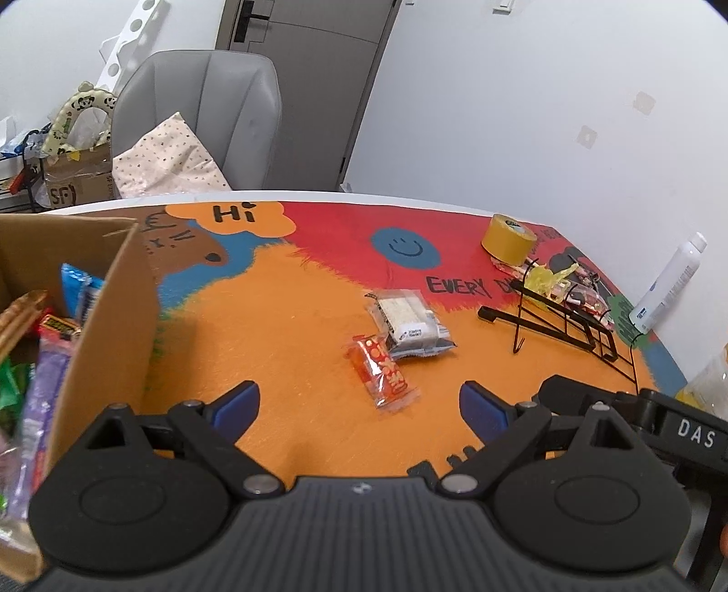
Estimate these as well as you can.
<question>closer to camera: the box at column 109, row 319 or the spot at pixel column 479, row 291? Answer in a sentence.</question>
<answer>Of the box at column 109, row 319 and the spot at pixel column 479, row 291, the lower depth value goes to the box at column 109, row 319.</answer>
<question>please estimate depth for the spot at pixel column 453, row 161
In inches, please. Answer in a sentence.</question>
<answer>The depth of the spot at pixel column 453, row 161 is 45.1 in.</answer>
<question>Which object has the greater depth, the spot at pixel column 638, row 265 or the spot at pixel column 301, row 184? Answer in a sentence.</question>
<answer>Of the spot at pixel column 638, row 265 and the spot at pixel column 301, row 184, the more remote from the camera is the spot at pixel column 301, row 184.</answer>
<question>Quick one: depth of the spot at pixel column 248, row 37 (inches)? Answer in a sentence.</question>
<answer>The depth at the spot at pixel column 248, row 37 is 47.6 in.</answer>
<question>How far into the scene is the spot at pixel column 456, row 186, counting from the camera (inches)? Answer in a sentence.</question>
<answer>In camera coordinates, the spot at pixel column 456, row 186 has a depth of 45.1 in.</answer>
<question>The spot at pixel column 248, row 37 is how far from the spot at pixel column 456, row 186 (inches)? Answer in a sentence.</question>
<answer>The straight-line distance between the spot at pixel column 456, row 186 and the spot at pixel column 248, row 37 is 49.6 in.</answer>
